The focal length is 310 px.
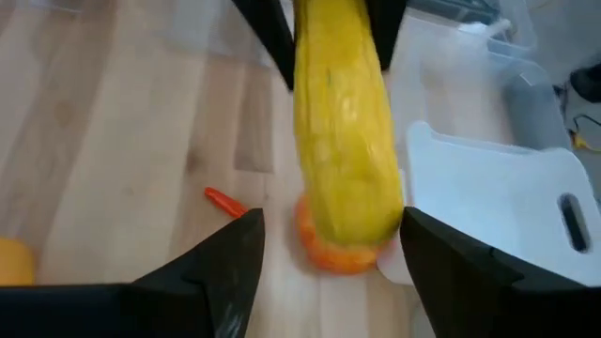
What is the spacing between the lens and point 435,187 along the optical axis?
339 millimetres

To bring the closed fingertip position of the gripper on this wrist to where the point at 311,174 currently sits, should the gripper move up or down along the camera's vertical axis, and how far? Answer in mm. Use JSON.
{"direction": "up", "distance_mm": 17}

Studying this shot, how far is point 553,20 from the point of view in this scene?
223.8 centimetres

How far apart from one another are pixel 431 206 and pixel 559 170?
0.132 metres

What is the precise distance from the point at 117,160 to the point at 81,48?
0.416ft

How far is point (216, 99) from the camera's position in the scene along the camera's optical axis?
0.313 m

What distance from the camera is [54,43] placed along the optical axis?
0.291 meters

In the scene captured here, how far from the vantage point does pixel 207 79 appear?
32.0 cm

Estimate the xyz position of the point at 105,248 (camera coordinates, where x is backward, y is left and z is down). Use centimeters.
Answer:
(-23.9, 15.7, 6.1)

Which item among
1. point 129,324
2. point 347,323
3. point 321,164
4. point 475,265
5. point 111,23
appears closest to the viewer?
point 129,324

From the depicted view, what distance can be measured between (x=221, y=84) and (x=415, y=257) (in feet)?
0.931

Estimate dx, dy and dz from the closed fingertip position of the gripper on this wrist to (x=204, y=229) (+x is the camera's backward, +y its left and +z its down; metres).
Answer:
(-0.154, 0.097, 0.032)

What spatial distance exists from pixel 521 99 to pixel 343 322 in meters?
0.369

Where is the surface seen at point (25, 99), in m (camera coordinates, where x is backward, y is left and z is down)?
(-0.264, 0.244, -0.062)

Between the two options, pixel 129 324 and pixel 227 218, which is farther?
pixel 227 218

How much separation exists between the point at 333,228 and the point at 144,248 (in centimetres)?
20.7

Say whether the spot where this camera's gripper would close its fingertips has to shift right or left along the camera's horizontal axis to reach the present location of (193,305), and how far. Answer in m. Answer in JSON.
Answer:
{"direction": "left", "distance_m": 0.030}

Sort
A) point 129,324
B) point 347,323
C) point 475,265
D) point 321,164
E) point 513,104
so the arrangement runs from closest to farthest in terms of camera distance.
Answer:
point 129,324 < point 475,265 < point 321,164 < point 347,323 < point 513,104

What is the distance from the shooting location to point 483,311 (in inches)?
2.53

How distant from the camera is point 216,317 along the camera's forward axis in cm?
6.4

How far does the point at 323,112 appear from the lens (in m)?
0.100

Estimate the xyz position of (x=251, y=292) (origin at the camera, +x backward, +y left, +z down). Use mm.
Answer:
(-89, 16, 35)

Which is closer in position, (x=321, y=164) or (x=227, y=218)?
(x=321, y=164)

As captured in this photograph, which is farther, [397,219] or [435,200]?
[435,200]

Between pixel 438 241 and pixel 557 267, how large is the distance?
0.316 m

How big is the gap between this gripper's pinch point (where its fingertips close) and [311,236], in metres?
0.131

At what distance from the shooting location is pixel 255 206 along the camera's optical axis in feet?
0.928
